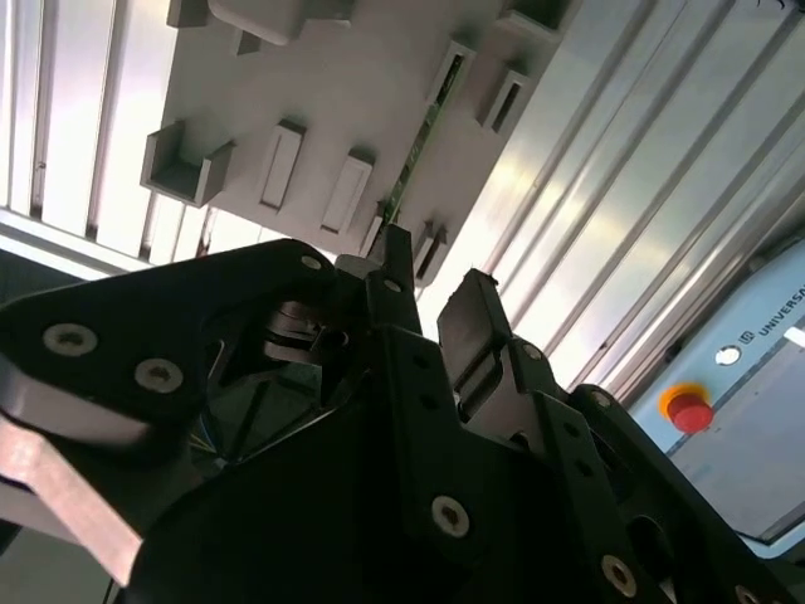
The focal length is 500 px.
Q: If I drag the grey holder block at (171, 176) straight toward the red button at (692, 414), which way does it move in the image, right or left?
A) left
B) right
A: B
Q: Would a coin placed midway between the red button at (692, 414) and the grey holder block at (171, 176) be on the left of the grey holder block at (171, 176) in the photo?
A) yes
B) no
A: B
